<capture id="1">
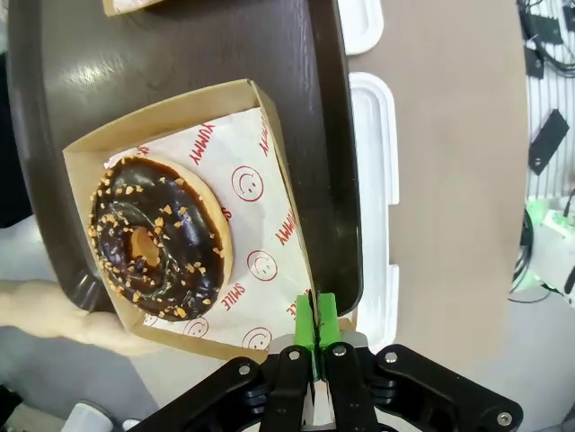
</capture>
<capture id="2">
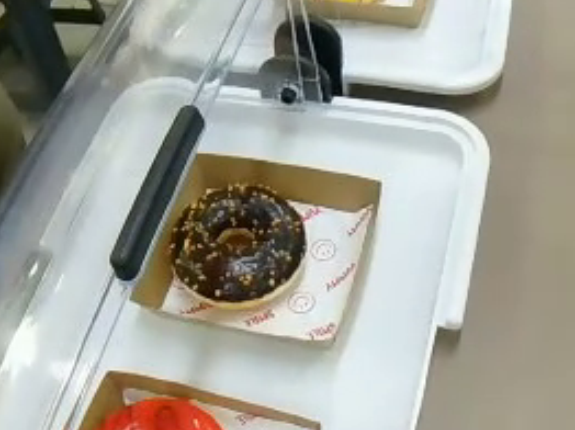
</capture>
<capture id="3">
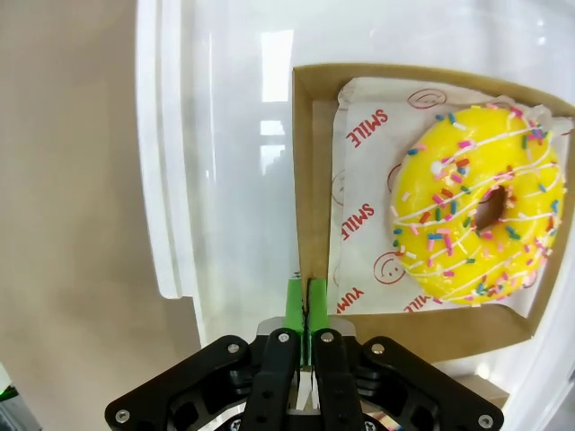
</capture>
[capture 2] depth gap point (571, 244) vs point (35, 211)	5.7 inches
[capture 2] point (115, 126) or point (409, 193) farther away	point (409, 193)
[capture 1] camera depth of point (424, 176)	17.4 inches
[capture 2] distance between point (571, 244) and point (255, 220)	8.8 inches
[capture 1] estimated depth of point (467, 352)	22.5 inches
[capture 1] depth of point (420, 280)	20.0 inches
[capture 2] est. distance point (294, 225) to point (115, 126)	6.5 inches
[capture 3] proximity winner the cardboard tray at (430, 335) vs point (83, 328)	the cardboard tray at (430, 335)
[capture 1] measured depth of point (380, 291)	19.9 inches
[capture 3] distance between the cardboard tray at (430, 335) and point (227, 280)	4.4 inches
